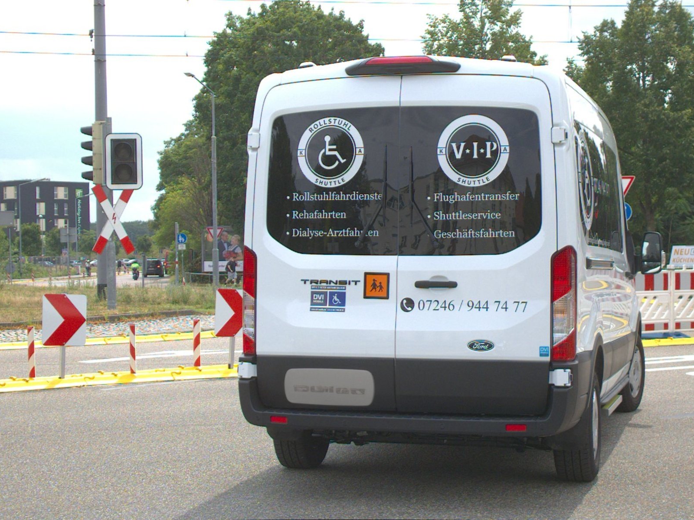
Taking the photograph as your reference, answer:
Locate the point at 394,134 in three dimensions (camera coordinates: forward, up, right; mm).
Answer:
(8137, 686, 263)

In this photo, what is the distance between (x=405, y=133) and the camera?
8.06 m

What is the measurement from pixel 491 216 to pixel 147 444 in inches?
144

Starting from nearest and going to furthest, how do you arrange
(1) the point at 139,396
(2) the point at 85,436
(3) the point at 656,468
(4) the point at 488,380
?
(4) the point at 488,380 < (3) the point at 656,468 < (2) the point at 85,436 < (1) the point at 139,396

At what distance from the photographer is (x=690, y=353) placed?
19107 mm

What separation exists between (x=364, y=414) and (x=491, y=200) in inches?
52.7

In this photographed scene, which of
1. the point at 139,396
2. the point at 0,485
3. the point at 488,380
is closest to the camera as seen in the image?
the point at 488,380

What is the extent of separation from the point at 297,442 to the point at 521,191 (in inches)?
80.2

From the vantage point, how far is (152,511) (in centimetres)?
801

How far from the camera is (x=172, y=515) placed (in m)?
7.90

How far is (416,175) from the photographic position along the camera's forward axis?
8.00m

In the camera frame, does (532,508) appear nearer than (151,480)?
Yes

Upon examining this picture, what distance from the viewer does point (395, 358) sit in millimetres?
8027

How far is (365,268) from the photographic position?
26.6 ft

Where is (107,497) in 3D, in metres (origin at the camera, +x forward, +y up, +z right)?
(8.43, -1.34, -1.36)

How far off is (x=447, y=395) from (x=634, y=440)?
11.2 feet

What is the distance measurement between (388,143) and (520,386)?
1510 mm

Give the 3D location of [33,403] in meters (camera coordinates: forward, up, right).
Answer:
(12.97, -1.24, -2.74)

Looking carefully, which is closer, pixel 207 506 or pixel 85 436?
pixel 207 506

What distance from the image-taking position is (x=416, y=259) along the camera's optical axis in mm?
8053

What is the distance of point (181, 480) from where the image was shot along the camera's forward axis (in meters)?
9.09

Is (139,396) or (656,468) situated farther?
(139,396)

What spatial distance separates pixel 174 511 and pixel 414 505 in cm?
134
